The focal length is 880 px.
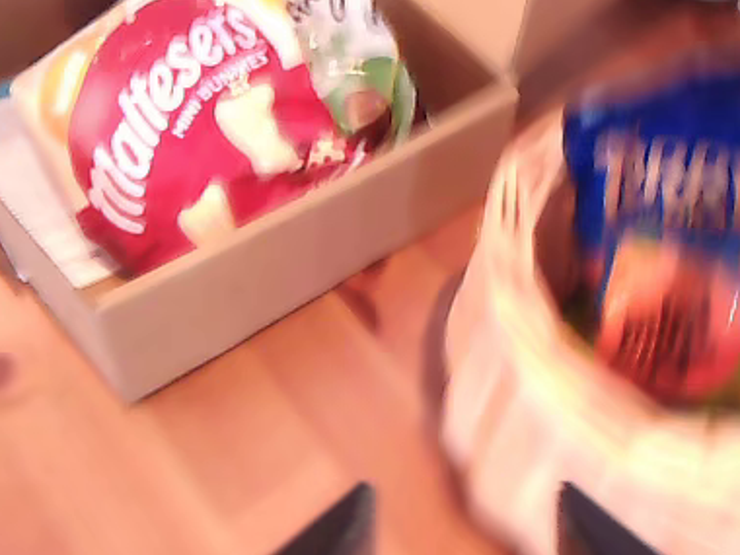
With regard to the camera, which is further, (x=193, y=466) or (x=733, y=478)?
(x=193, y=466)

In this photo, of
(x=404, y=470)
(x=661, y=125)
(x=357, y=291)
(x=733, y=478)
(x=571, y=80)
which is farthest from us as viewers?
(x=571, y=80)

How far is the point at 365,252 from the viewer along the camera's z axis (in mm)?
384

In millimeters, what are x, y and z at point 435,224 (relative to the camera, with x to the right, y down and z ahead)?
(31, -25, 414)

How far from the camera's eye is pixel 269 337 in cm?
37.6

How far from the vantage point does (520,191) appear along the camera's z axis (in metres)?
0.279

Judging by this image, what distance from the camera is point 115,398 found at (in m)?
0.354

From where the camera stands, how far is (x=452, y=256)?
16.08 inches

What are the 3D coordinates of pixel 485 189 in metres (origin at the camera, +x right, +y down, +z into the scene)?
(0.056, -0.042, 0.424)

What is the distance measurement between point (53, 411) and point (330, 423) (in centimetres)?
10.5

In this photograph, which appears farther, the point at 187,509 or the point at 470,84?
the point at 470,84

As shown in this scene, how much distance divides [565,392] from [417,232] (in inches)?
7.15

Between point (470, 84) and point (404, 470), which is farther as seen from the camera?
point (470, 84)

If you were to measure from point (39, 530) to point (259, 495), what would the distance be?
0.076 meters

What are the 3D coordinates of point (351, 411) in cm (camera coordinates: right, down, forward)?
(-0.8, 5.5, 35.7)

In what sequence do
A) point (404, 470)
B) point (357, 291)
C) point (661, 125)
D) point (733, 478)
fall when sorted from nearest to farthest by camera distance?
point (733, 478)
point (661, 125)
point (404, 470)
point (357, 291)

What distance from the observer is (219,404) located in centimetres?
35.6

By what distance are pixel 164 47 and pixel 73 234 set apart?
0.095 metres

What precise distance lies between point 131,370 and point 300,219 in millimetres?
82

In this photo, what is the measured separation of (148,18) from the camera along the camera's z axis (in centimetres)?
36.4

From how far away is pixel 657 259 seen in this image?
27.7 centimetres

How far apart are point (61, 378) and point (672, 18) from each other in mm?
399

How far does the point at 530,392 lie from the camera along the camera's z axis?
24.1cm
